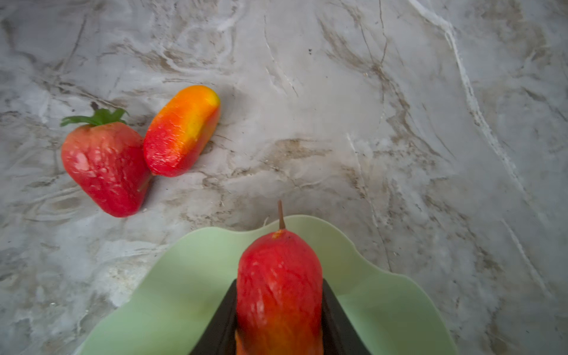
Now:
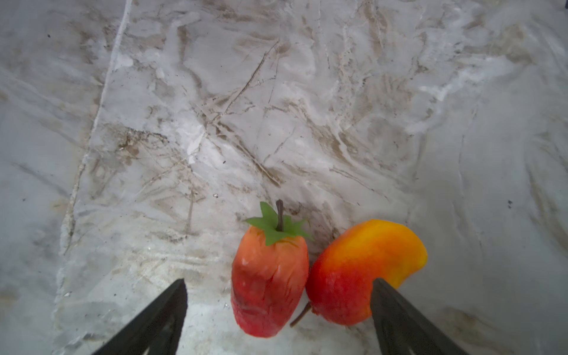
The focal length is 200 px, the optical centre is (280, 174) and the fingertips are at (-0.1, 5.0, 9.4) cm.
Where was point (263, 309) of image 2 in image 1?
[92, 172]
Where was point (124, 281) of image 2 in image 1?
[15, 229]
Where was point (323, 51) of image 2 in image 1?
out of view
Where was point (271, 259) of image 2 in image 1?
[84, 137]
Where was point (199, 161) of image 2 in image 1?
[52, 118]
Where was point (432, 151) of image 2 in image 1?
[242, 36]
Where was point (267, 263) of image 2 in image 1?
[83, 140]
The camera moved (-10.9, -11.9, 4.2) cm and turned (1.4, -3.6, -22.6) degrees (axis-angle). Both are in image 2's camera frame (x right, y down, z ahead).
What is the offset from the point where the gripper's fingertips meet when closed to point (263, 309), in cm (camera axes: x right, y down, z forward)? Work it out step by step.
Match in image 1: (92, 172)
Lens distortion: small
With the camera's turn undone = (92, 172) rotated by (-1.4, 3.6, 22.6) degrees = (128, 111)
Disparity in y = 111 - 309 = -198 px
Pixels from centre = 111 - 174 = -63 px
Depth = (focal length * move down - pixels from centre * move ahead) / disparity = (200 * (-11.9) - (-63) * 4.2) / (-198) = (-2380 - (-264.6)) / (-198) = -2115.4 / (-198) = 10.7 cm
Right of the camera: about -0.9 cm
Down from the camera: about 6.8 cm
Offset = (right, down, depth) - fingertips = (-0.9, 6.8, 10.7) - (-0.1, 5.0, 9.4) = (-0.8, 1.8, 1.3) cm
Between the fingers? no
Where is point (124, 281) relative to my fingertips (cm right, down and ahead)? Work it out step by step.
Match in image 1: (15, 229)
Lens distortion: small
With the camera's turn undone = (15, 229) rotated by (-1.4, 3.6, 22.6) degrees = (45, 134)
Disparity in y = 134 - 281 = -147 px
Pixels from centre = 134 - 174 = -40 px
Depth = (focal length * move down - pixels from centre * move ahead) / disparity = (200 * (-11.9) - (-40) * 4.2) / (-147) = (-2380 - (-168)) / (-147) = -2212 / (-147) = 15.0 cm
Right of the camera: about -11.7 cm
Down from the camera: about 7.6 cm
Offset = (right, down, depth) - fingertips = (-11.7, 7.6, 15.0) - (-0.1, 5.0, 9.4) = (-11.6, 2.6, 5.6) cm
Between the fingers? no
